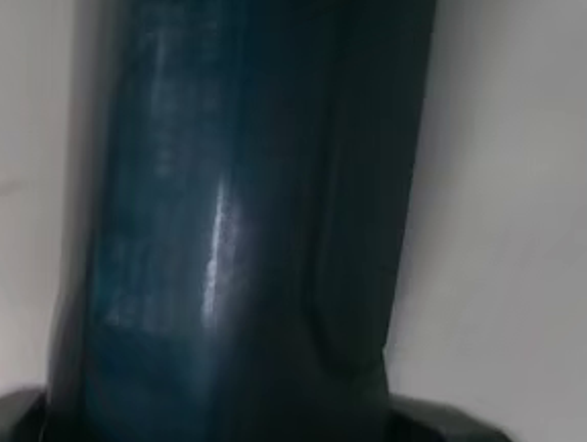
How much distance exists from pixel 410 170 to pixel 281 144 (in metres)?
0.015

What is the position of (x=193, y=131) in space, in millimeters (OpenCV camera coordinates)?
(-9, -7, 69)

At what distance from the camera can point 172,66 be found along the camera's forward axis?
69 millimetres

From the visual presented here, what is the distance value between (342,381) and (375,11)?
0.107ft

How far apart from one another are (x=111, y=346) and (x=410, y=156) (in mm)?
33

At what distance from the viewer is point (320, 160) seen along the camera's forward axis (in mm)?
72

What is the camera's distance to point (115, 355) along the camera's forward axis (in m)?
0.071

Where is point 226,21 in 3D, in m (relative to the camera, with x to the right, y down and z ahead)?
(-0.006, -0.016, 0.068)

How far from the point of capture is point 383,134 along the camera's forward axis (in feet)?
0.248

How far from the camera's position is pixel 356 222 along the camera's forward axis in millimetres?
75

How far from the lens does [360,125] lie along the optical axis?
0.074 meters

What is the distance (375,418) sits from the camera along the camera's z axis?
7.9cm

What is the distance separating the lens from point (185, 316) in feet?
0.228

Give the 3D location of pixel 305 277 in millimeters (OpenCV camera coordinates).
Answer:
(1, 5, 72)

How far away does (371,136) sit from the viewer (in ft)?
0.245
